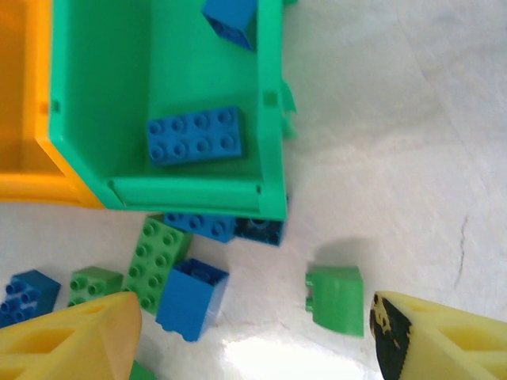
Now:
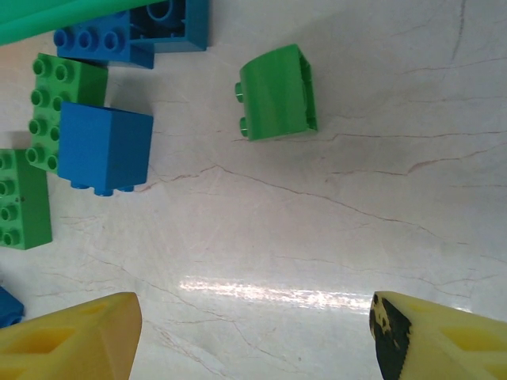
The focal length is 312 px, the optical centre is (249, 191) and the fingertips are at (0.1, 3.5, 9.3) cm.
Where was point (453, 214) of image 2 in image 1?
out of view
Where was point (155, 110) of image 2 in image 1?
[231, 269]
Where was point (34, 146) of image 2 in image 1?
[129, 286]
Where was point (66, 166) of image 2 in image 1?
[164, 316]
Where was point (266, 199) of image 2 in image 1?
[315, 353]
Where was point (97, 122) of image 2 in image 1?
[199, 292]
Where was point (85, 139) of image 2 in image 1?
[187, 302]
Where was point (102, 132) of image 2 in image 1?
[202, 300]
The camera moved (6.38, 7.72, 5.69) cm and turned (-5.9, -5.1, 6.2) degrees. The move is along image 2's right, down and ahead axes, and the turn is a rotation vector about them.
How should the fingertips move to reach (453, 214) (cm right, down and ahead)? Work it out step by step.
Match in image 1: out of view, so can't triangulate
Estimated depth ≈ 12.9 cm
Right of the camera = (x - centre x) * depth / focal length = (453 - 249) * 12.9 / 312 = 8.4 cm
Down from the camera = (y - centre y) * depth / focal length = (214 - 191) * 12.9 / 312 = 1.0 cm
Offset = (right, down, depth) - fingertips = (8.4, 1.0, 12.9) - (0.1, 3.5, 9.3) = (8.3, -2.5, 3.6) cm
Between the fingers? no
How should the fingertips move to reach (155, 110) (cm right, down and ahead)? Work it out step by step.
Match in image 1: (231, 269)
Lens distortion: small
Without the rotation = (231, 269) rotated by (5.9, 5.1, -6.2) degrees = (265, 236)
Parallax in y = 236 - 110 = 126 px
Pixels from centre = 236 - 191 = 45 px
Depth = (focal length * move down - pixels from centre * move ahead) / parallax = (312 * 7.72 - 45 * 5.69) / 126 = (2408.64 - 256.05) / 126 = 2152.59 / 126 = 17.1 cm
Right of the camera = (x - centre x) * depth / focal length = (155 - 249) * 17.1 / 312 = -5.2 cm
Down from the camera = (y - centre y) * depth / focal length = (110 - 191) * 17.1 / 312 = -4.4 cm
Offset = (right, down, depth) - fingertips = (-5.2, -4.4, 17.1) - (0.1, 3.5, 9.3) = (-5.3, -7.9, 7.8) cm
Between the fingers? no
